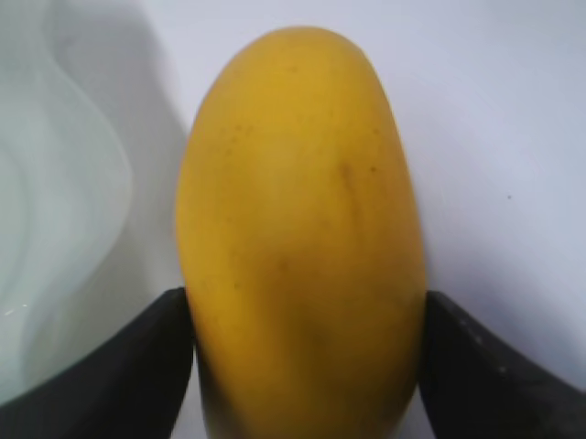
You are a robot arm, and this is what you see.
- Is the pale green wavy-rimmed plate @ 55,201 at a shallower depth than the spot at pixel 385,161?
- no
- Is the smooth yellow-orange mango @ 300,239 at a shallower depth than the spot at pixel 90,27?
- yes
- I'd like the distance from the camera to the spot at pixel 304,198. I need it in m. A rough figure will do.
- From where the picture was taken, the spot at pixel 304,198 is about 0.08 m away.
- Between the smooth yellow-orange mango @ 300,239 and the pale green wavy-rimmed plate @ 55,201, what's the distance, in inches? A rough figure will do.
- In the real scene, the smooth yellow-orange mango @ 300,239 and the pale green wavy-rimmed plate @ 55,201 are separated by 5 in, point to point.
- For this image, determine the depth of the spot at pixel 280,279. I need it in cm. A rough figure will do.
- Looking through the camera, the spot at pixel 280,279 is about 8 cm away.
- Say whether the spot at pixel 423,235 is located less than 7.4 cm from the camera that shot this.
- no
